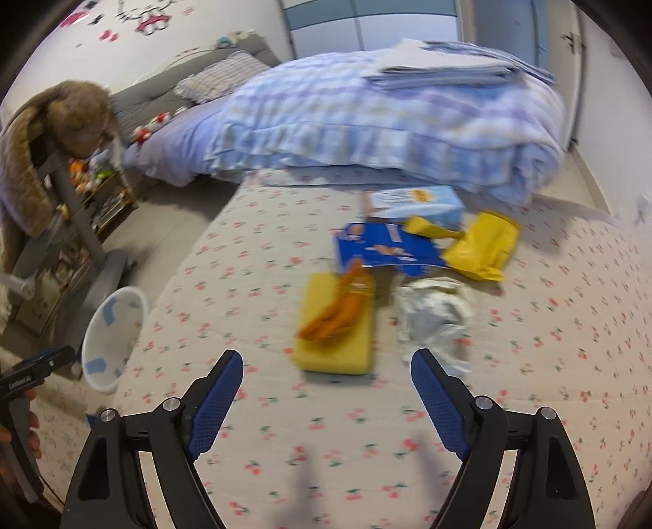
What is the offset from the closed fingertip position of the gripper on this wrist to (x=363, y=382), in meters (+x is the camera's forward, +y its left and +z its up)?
(0.067, -0.028, -0.043)

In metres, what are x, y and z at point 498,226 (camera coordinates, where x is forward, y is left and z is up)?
(0.238, -0.198, 0.071)

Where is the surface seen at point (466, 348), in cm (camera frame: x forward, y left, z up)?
(19.3, -12.2, -5.5)

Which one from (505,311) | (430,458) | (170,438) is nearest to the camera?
(170,438)

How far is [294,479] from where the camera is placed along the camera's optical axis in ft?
0.509

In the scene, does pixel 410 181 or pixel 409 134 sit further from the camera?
pixel 410 181

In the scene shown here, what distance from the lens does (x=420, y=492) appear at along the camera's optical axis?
13.3cm

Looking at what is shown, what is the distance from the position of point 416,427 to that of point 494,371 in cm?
8.4

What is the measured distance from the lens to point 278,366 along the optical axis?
0.216 meters

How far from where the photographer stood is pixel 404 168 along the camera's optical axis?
27.0cm

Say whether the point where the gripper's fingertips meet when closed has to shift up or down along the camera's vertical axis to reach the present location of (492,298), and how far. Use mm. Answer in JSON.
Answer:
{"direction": "up", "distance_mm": 24}

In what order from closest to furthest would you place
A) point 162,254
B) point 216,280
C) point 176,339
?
point 176,339 < point 216,280 < point 162,254

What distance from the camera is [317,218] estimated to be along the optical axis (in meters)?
0.321

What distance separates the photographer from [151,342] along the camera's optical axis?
0.253 metres

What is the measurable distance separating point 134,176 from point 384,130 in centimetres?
185.8

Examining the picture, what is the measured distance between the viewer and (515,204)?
0.252 metres

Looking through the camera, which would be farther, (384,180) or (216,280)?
(384,180)

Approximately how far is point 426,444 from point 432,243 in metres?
0.195

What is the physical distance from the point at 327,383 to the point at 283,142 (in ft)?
1.166

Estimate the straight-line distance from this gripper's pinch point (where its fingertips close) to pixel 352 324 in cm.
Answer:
6.3

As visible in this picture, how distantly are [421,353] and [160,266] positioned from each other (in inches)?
40.13

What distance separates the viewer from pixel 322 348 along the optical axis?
0.189m

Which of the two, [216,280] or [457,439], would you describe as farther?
[216,280]

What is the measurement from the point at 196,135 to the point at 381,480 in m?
0.933

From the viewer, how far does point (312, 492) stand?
0.483ft

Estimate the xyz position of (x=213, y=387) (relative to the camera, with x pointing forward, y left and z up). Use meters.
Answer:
(0.079, 0.042, -0.037)

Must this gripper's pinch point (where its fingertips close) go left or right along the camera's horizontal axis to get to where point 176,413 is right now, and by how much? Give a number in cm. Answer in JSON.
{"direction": "left", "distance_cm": 5.1}
